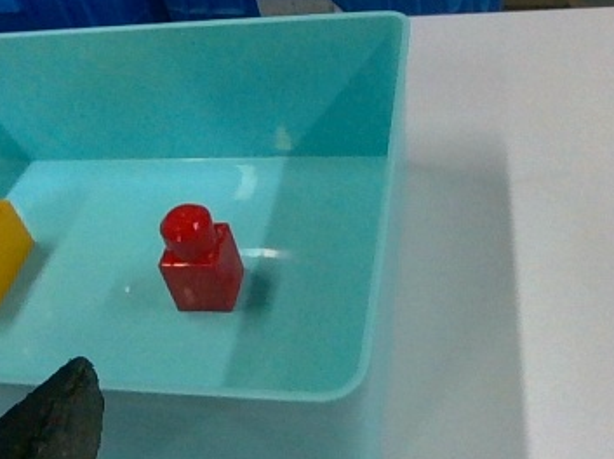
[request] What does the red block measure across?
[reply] 3.9cm
